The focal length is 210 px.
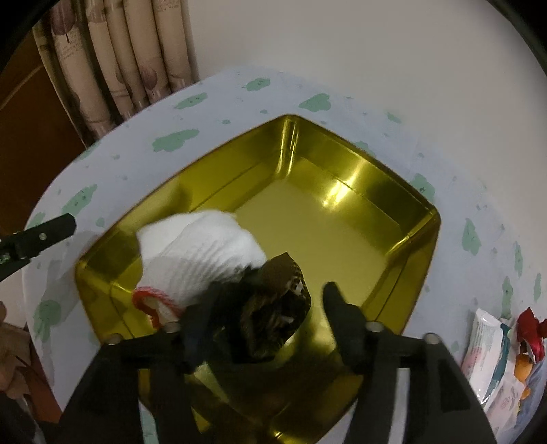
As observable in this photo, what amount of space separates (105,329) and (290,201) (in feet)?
0.590

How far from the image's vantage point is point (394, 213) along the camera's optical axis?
17.6cm

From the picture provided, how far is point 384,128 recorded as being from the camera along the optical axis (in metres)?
0.263

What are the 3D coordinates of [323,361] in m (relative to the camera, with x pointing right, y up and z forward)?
(0.036, -0.092, 0.126)

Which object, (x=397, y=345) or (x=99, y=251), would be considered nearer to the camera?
(x=397, y=345)

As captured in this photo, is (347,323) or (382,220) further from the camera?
(382,220)

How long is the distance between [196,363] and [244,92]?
1.224 ft

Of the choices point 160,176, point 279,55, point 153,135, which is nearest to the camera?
point 160,176

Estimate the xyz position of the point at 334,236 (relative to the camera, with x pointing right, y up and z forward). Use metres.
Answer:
(0.054, -0.004, 0.176)

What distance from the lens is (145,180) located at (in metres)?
0.198

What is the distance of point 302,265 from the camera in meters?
0.163

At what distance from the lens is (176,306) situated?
0.094m

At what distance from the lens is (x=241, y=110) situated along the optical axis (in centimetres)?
27.0

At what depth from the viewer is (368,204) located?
7.54 inches

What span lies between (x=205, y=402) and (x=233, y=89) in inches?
16.70

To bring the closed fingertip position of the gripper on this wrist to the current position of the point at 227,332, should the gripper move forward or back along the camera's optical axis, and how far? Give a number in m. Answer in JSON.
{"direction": "back", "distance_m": 0.025}

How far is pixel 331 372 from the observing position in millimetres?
121

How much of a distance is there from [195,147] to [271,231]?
0.145m

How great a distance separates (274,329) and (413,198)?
0.495ft

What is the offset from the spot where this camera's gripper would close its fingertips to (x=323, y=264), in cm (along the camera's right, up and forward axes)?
(4.0, 1.1, 3.5)

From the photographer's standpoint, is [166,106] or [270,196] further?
[166,106]

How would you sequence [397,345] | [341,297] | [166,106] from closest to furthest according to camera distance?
[397,345] → [341,297] → [166,106]

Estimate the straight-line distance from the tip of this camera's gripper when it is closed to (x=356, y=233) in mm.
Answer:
95

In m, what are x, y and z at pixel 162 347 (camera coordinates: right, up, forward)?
(-0.042, -0.043, 0.063)

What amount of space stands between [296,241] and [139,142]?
253 millimetres

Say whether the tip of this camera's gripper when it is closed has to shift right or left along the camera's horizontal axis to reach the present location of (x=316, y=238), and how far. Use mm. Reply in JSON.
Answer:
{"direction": "right", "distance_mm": 36}

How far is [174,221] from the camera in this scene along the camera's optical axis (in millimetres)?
130
